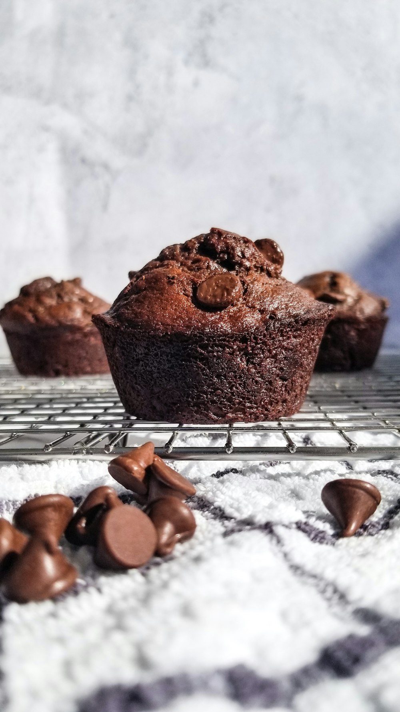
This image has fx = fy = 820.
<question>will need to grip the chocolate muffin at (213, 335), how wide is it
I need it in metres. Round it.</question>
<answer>0.07 metres.</answer>
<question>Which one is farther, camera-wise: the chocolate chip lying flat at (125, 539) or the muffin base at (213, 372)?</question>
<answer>The muffin base.</answer>
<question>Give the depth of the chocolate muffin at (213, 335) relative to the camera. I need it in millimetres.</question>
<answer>253 millimetres.</answer>
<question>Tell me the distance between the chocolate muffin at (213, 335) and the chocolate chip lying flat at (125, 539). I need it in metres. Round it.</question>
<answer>0.09 metres.</answer>
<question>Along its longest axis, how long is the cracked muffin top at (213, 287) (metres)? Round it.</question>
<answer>0.08 metres.</answer>
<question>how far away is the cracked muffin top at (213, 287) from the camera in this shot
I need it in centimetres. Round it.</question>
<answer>26 centimetres.</answer>
